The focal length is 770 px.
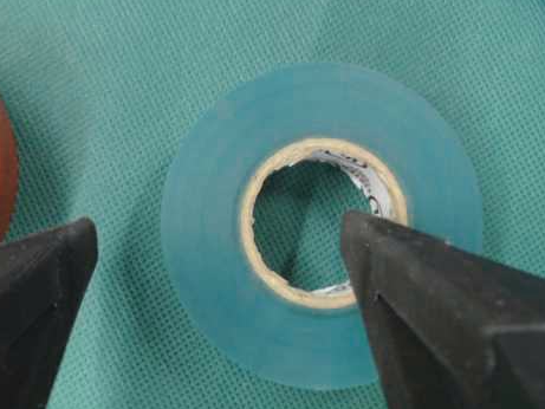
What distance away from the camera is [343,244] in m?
0.157

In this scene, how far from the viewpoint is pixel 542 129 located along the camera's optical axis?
0.197 meters

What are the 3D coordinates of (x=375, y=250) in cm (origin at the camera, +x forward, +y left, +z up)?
(13.2, -1.8, -0.8)

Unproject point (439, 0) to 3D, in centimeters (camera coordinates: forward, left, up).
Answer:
(19.7, -4.2, 5.1)

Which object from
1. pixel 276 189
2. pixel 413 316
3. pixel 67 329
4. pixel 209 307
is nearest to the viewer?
pixel 413 316

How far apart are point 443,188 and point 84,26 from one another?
9.3 centimetres

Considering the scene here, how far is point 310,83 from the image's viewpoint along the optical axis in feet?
0.563

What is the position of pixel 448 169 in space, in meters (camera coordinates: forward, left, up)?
(0.174, -0.039, 0.008)

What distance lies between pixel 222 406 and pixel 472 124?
0.092 m

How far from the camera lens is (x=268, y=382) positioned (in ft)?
0.598

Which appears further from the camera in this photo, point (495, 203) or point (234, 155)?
point (495, 203)

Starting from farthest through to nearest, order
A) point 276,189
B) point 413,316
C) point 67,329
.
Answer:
point 276,189 > point 67,329 > point 413,316

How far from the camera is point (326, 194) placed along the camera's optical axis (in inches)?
7.35

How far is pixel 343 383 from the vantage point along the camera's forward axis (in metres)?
0.166

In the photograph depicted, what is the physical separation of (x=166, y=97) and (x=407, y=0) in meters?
0.066

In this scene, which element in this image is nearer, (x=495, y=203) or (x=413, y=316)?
(x=413, y=316)

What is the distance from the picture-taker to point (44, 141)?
181 millimetres

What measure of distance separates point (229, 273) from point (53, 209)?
47mm

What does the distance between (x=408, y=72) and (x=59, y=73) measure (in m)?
0.086

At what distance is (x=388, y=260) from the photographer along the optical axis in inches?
4.94

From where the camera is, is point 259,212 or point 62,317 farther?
point 259,212

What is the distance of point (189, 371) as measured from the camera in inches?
7.09
